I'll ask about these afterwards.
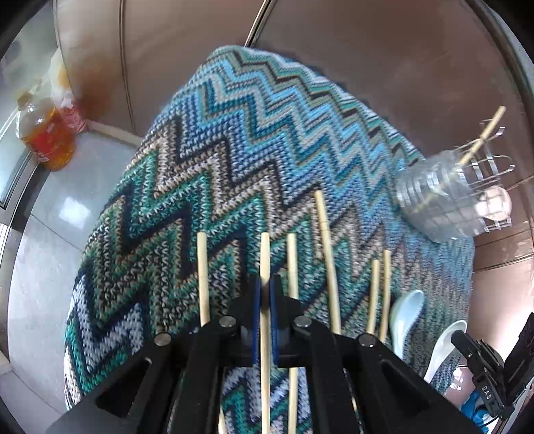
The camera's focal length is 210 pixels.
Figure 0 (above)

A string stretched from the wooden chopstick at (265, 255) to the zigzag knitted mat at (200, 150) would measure 8.6cm.
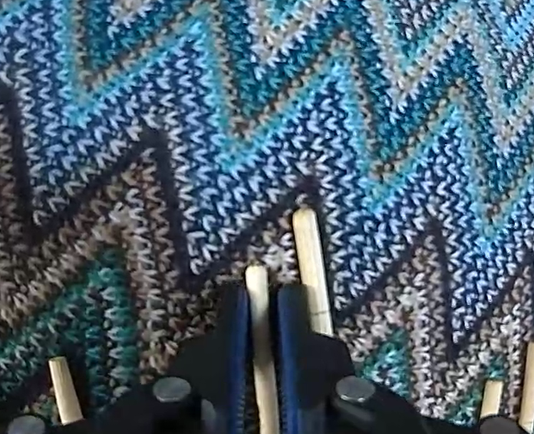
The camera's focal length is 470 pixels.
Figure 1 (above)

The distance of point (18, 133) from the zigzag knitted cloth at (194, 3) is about 6.1cm.
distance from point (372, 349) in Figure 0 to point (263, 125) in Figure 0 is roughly 17.5cm
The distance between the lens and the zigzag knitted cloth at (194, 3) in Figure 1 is 12.5cm.
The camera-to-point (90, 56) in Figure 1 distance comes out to 11.5cm.
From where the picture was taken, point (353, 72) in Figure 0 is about 22.4cm away.
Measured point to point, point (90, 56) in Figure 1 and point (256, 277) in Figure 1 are 7.3cm apart.
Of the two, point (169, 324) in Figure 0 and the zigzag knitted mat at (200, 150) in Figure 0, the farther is the zigzag knitted mat at (200, 150) in Figure 0.
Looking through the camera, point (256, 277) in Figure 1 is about 12.1cm away.
